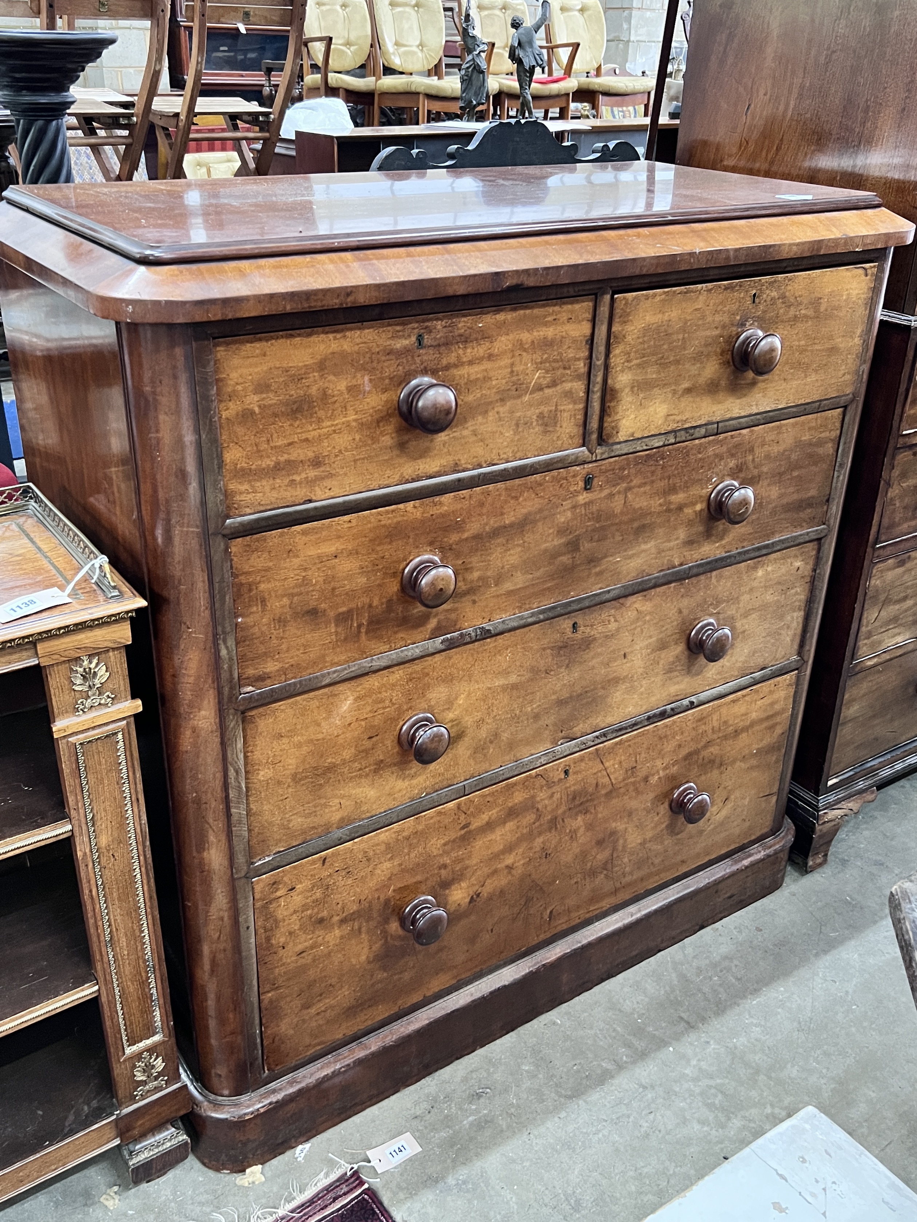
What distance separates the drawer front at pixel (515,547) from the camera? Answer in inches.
Its depth is about 90.0in.
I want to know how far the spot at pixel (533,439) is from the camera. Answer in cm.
About 223.7cm from the camera.
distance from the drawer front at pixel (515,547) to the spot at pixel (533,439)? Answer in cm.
Somewhere around 15.6cm.
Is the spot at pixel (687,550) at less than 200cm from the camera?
No
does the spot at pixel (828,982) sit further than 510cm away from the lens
No
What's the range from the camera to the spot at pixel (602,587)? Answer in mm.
Close to 2390mm.
